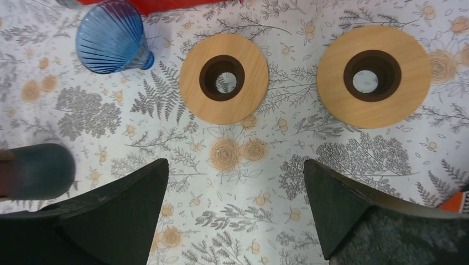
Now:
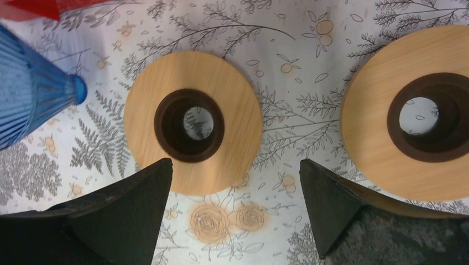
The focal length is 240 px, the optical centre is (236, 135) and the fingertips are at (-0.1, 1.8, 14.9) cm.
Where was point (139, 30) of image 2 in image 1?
[196, 25]
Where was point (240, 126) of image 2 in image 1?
[254, 78]
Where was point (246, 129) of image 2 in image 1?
[258, 80]
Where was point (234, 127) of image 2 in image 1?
[251, 78]
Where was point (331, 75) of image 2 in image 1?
[312, 56]
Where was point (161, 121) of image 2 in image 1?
[204, 74]
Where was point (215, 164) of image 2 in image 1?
[235, 103]
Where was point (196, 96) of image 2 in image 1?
[229, 59]
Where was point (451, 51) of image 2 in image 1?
[376, 38]
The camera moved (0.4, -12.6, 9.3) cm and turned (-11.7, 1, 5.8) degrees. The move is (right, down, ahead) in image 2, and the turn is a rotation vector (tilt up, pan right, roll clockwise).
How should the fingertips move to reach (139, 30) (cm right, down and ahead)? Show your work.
Match in image 1: (196, 25)
Lens distortion: small
With the camera's turn undone = (196, 25) rotated by (11.7, -1, -5.8) degrees = (171, -36)
Shift in y = -36 - 30 = -66 px
Pixels from centre = -36 - 135 = -171 px
Depth = (focal length * move down - pixels from centre * move ahead) / shift = (240 * (-12.6) - (-171) * 9.3) / (-66) = (-3024 - (-1590.3)) / (-66) = -1433.7 / (-66) = 21.7 cm
Right of the camera: about -8.9 cm
Down from the camera: about -9.6 cm
From the fingertips = (right, down, depth) - fingertips = (-8.9, -9.6, 21.7) - (-0.1, 1.8, 14.9) = (-8.8, -11.4, 6.8) cm
Between the fingers? no
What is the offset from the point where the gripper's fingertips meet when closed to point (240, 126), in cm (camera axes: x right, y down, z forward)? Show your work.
Match in image 1: (254, 78)
Lens distortion: small
With the camera's turn undone = (254, 78) rotated by (11.7, -1, -5.8) degrees = (242, 21)
Shift in y = 21 - 126 = -105 px
Pixels from centre = 21 - 135 = -114 px
Depth = (focal length * move down - pixels from centre * move ahead) / shift = (240 * (-12.6) - (-114) * 9.3) / (-105) = (-3024 - (-1060.2)) / (-105) = -1963.8 / (-105) = 18.7 cm
Right of the camera = (x - centre x) * depth / focal length = (240 - 236) * 18.7 / 240 = 0.3 cm
Down from the camera = (y - centre y) * depth / focal length = (126 - 135) * 18.7 / 240 = -0.7 cm
From the fingertips = (right, down, depth) - fingertips = (0.3, -0.7, 18.7) - (-0.1, 1.8, 14.9) = (0.4, -2.5, 3.8) cm
Between the fingers? no
